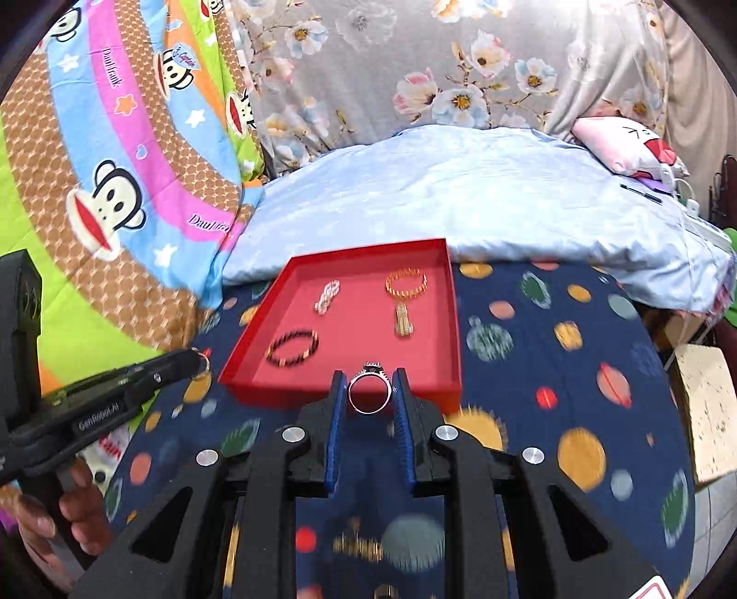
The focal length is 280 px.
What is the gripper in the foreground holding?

A silver-coloured ring

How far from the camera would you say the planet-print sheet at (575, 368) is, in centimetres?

The photo places the planet-print sheet at (575, 368) at a depth of 23.3 cm.

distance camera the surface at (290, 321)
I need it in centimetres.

Along the camera's viewing axis, the surface at (290, 321) is 39.1 cm out.

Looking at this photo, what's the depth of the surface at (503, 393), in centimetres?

From the viewpoint of this photo, the surface at (503, 393) is 23.9 cm away.

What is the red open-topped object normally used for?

Holding or carrying small items

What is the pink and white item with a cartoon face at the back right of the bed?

It looks like a small pillow or cushion.

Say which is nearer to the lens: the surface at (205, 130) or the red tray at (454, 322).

Of the surface at (205, 130) and the red tray at (454, 322), the shallower in depth is the red tray at (454, 322).

